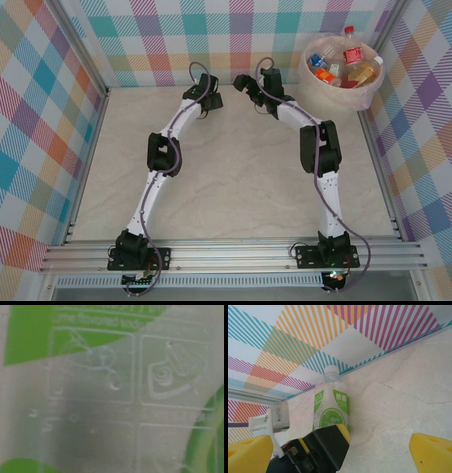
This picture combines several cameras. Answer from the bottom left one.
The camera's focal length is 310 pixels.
Question: Give me the range from the camera to the point at (15, 321). Give it in cm. Leave out the unit.
Answer: 6.7

Question: Depth of the point at (86, 347) from the viewer? Give it in cm. Leave out the unit.
Answer: 6.5

Question: camera to the point at (167, 442) distance pls
Give it in cm. Leave out the unit.
Answer: 6.6

Question: The point at (44, 414) is less than 3 cm from camera, true? True or false?
Answer: false

Question: How far from the camera would you say the point at (33, 391) is? Give it in cm. Leave out the unit.
Answer: 6.3

Question: Can you tell how far the point at (16, 363) is from the camera? Give it in cm. Leave out the unit.
Answer: 6.5

Question: Along the viewing direction, how far away is the point at (215, 412)? Give it in cm. Leave out the unit.
Answer: 6.9

